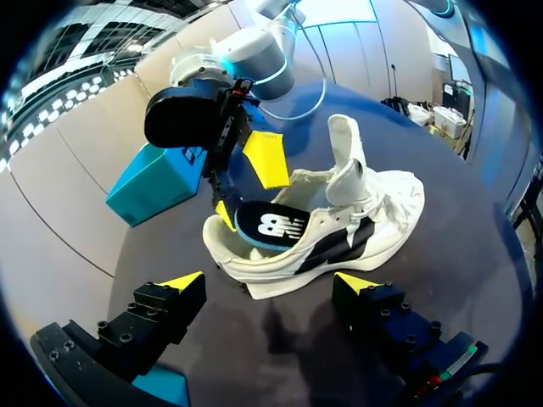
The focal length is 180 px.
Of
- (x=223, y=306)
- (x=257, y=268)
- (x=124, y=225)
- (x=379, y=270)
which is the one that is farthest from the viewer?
(x=124, y=225)

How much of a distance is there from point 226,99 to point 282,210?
0.430ft

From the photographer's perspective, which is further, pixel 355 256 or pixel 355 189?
pixel 355 256

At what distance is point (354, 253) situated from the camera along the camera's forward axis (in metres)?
0.173

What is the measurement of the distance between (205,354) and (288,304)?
0.147 metres

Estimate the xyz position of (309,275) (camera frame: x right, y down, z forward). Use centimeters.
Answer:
(4.6, 7.9, 19.7)

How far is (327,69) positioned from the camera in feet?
5.134

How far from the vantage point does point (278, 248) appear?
15.9cm

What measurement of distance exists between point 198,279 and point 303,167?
1.040ft

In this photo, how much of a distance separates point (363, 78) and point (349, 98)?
181.7cm

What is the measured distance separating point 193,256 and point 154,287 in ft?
0.858

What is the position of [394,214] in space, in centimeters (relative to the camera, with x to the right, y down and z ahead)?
(13.4, 0.8, 15.9)

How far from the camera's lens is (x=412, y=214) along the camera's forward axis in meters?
0.157

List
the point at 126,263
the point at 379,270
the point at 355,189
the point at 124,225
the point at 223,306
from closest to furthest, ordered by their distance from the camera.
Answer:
the point at 355,189 → the point at 379,270 → the point at 223,306 → the point at 126,263 → the point at 124,225

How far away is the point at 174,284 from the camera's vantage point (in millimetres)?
76

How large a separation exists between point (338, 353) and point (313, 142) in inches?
16.52

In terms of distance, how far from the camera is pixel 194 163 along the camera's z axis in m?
0.481

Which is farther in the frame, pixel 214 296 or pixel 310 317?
pixel 214 296

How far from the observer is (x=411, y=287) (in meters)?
0.153

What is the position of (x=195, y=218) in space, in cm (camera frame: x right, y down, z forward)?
(-16.7, 2.4, 37.8)

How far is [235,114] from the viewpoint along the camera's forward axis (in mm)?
153

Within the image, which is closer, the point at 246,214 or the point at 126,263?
the point at 246,214

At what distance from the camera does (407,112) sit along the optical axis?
1481mm
